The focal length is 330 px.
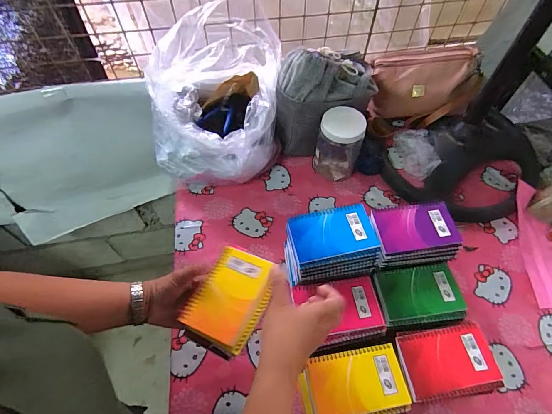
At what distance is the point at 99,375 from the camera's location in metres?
0.277

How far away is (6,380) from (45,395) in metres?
0.026

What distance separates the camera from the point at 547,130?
96.8 centimetres

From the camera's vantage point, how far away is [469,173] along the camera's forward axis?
0.795 m

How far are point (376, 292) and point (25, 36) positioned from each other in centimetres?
87.9

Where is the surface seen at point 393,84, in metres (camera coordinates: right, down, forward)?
(0.294, -0.304, 0.816)

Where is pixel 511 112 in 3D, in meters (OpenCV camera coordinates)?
(0.785, -0.315, 1.079)

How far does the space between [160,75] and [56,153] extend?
0.407 m

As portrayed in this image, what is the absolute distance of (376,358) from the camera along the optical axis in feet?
1.546

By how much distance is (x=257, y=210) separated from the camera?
2.509 feet

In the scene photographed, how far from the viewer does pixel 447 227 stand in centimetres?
54.2

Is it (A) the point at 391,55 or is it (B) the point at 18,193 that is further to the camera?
(B) the point at 18,193

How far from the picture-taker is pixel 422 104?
806 mm

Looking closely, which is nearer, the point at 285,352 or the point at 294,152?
the point at 285,352

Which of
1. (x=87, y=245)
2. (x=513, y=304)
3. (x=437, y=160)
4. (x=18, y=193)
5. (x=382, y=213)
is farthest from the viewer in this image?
(x=87, y=245)

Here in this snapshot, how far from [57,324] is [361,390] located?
39.0cm

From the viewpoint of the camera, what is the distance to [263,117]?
0.719 metres

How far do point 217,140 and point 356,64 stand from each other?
1.147ft

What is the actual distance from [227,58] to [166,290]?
21.62 inches

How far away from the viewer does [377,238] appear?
0.516m

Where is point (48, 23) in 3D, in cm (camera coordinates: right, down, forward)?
(-47.6, -38.5, 70.4)

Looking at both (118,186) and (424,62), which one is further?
(118,186)

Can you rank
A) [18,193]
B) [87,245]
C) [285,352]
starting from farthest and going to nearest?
[87,245], [18,193], [285,352]
